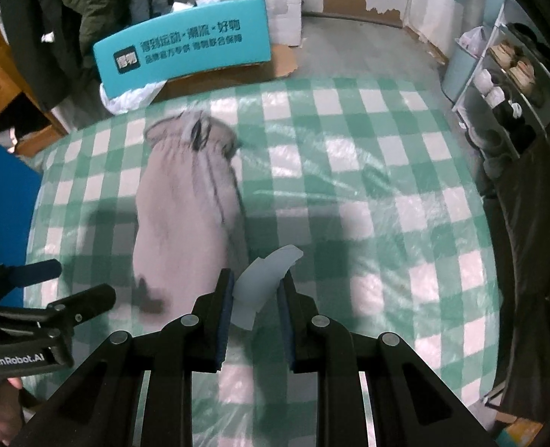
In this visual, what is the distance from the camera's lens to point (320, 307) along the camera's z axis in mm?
189

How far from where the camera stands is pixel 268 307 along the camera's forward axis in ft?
0.620

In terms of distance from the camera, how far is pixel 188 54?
1.064 ft

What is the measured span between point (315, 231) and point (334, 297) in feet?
0.202

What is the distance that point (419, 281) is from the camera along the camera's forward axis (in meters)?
0.184

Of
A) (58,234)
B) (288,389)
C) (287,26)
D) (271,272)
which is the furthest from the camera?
(287,26)

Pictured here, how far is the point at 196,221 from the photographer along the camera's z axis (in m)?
0.182

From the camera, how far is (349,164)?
225 mm

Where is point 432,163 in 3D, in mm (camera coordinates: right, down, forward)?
(177, -65, 211)

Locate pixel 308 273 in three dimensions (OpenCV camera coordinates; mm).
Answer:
(29, 43, 200)

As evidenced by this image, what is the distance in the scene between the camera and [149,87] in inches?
13.74

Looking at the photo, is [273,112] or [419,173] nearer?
[419,173]

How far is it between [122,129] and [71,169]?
9.8cm

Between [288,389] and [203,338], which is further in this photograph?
[288,389]

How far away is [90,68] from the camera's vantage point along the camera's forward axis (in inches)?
13.22

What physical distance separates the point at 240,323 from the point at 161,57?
45.1 centimetres

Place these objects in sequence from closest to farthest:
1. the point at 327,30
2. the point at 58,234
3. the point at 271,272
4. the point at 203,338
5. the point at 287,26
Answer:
the point at 203,338 < the point at 271,272 < the point at 58,234 < the point at 287,26 < the point at 327,30

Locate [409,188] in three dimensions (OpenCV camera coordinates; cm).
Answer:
(13.9, -3.4, 21.1)

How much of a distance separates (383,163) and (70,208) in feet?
1.246

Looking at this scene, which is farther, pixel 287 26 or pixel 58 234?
pixel 287 26

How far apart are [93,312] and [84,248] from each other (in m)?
0.155

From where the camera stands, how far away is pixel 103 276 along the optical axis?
19.8 cm

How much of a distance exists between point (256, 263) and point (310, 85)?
0.226 metres
